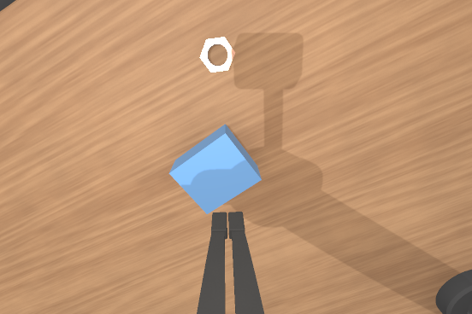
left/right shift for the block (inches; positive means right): -0.4
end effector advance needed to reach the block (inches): 2.6
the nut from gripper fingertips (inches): 5.2
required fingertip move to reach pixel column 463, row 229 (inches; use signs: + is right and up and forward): 10.9, -3.5, 3.8
